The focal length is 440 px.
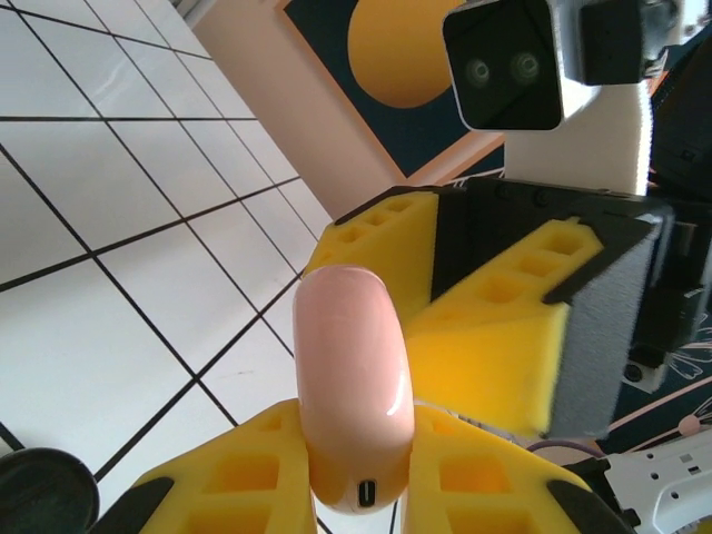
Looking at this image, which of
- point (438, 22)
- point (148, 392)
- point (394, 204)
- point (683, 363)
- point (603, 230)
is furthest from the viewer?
point (683, 363)

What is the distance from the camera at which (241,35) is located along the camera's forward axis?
664 millimetres

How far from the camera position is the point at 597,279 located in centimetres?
9.8

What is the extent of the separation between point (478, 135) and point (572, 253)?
572mm

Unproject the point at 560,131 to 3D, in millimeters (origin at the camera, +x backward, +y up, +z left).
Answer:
(-154, 49, -73)

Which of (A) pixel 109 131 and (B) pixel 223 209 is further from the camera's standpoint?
(B) pixel 223 209

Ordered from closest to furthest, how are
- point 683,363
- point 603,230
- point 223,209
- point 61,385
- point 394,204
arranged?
1. point 603,230
2. point 394,204
3. point 61,385
4. point 223,209
5. point 683,363

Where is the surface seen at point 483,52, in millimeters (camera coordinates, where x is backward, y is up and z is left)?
(-141, 70, -42)

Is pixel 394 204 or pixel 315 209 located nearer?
pixel 394 204

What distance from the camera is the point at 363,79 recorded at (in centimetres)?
64.7

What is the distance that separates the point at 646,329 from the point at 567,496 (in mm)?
95

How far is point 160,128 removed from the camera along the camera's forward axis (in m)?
0.407

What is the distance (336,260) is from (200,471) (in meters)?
0.081

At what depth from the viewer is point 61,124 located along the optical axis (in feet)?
1.011

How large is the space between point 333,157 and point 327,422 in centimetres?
65.1

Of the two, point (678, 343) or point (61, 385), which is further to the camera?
point (61, 385)

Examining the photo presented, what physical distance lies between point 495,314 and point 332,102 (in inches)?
24.79

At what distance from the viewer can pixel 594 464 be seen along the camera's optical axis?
41.0 cm

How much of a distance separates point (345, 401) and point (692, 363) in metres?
0.785

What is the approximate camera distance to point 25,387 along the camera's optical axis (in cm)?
19.9

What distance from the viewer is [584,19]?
0.124 m

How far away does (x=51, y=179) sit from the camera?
0.275m

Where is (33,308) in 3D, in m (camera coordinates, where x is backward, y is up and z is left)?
(-0.222, -0.020, 0.163)
